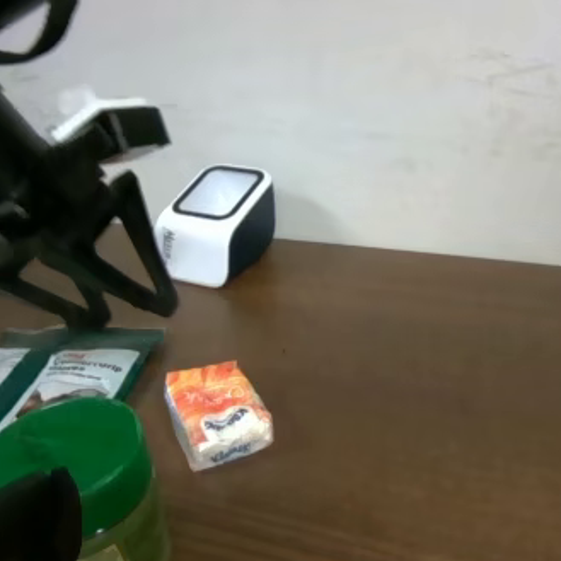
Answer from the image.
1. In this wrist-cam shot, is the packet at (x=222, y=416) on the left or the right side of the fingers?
Left.
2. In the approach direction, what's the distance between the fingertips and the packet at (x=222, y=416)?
About 207 millimetres.
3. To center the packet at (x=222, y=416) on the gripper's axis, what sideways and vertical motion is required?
71 millimetres to the left, then 131 millimetres down.
